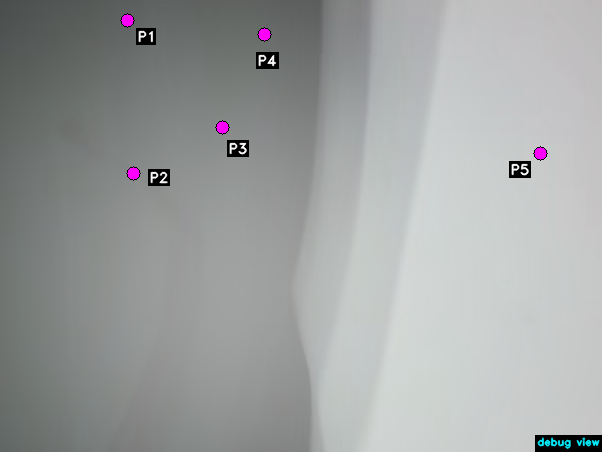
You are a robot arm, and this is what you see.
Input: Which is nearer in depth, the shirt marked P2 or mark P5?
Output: Mark P5.
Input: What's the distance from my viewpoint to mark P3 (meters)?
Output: 0.202 m.
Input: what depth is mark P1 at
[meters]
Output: 0.222 m.
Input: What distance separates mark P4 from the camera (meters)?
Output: 0.196 m.
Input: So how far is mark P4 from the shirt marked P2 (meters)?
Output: 0.051 m.
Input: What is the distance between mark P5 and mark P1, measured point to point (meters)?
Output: 0.111 m.
